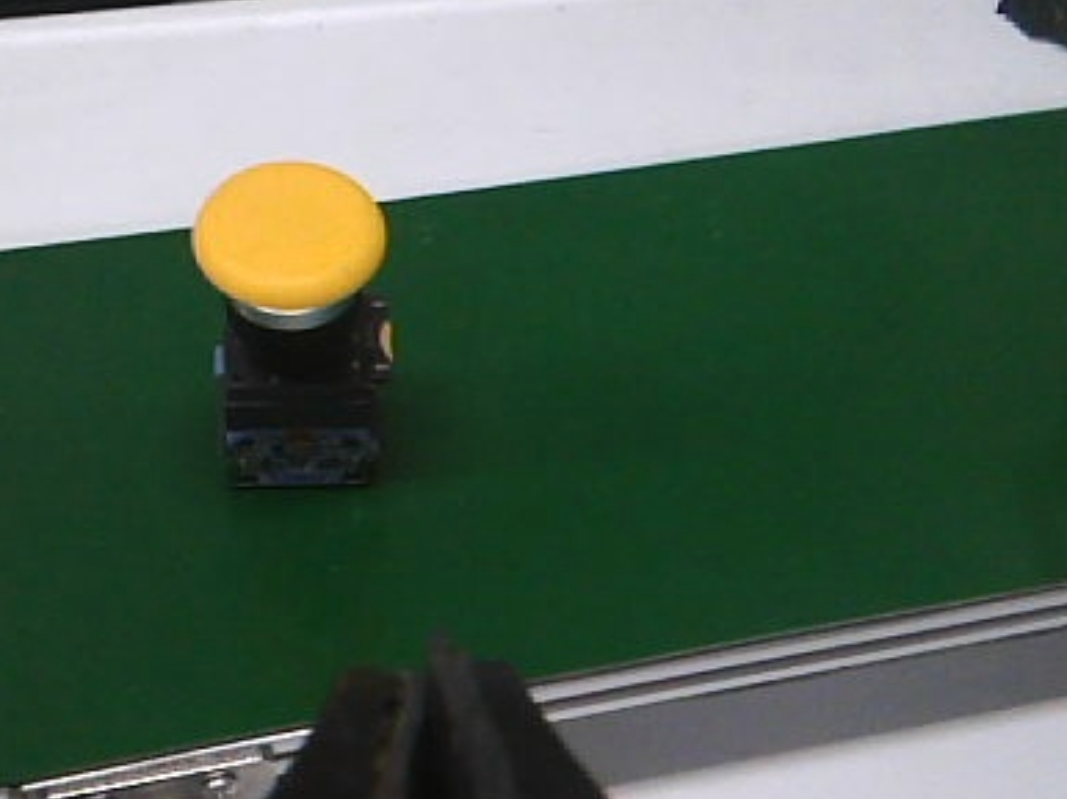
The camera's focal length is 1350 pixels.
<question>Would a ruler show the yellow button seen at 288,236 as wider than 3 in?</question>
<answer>No.</answer>
